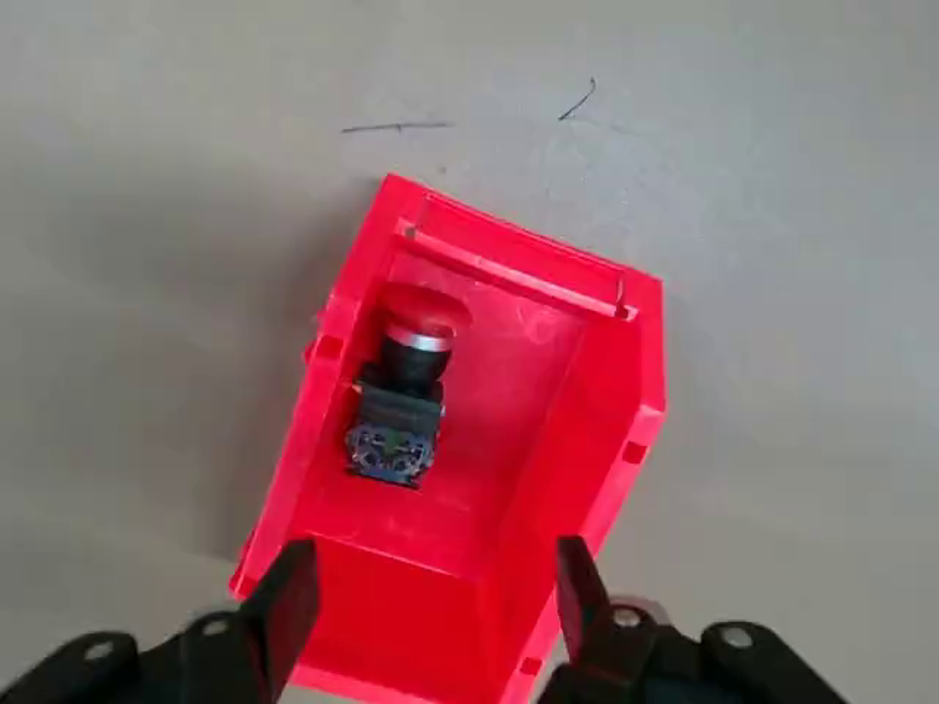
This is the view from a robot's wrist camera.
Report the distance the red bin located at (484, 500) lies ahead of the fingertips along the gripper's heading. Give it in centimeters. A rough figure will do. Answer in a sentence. The forward offset of the red bin located at (484, 500) from the gripper's fingertips along the gripper's axis is 10 centimeters.
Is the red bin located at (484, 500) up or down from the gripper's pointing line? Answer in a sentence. In the end effector's frame, pointing straight at the red bin located at (484, 500) requires the gripper to move down.
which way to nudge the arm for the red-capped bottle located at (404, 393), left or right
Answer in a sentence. To bring the tool in line with the red-capped bottle located at (404, 393), nudge it left.
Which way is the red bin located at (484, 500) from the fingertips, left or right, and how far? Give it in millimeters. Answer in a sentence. Seen from the wrist camera, the red bin located at (484, 500) is offset from the fingertips by 14 millimeters to the right.
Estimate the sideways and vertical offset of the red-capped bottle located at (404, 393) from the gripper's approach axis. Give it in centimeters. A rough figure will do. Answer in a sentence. The alignment correction needed for the red-capped bottle located at (404, 393) in the tool frame is 2 centimeters to the left and 3 centimeters up.
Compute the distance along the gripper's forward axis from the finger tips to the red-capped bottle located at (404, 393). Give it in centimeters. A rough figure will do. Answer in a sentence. The remaining forward travel before the fingers are even with the red-capped bottle located at (404, 393) is 7 centimeters.
